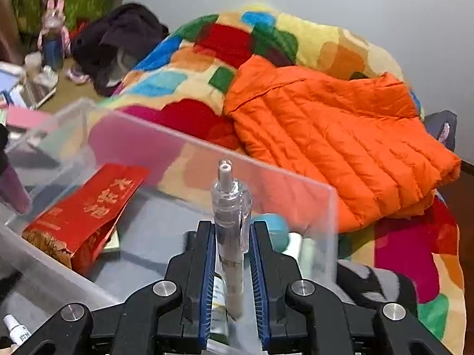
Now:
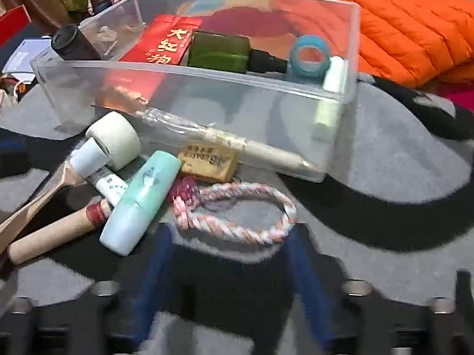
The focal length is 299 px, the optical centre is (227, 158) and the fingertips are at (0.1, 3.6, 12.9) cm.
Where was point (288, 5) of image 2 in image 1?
[251, 162]
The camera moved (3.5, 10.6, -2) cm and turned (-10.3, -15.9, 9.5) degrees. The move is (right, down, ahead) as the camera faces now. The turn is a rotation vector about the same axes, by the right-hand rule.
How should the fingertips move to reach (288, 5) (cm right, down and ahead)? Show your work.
Match in image 1: (251, 162)
Lens distortion: too large to triangulate
Depth ≈ 25.2 cm
Right of the camera ≈ 5.9 cm
Down from the camera ≈ -14.6 cm
From the fingertips = (right, down, depth) - fingertips = (5.9, -14.6, 25.2) - (0.1, 3.6, 12.9) = (5.8, -18.2, 12.3) cm
Between the fingers? no
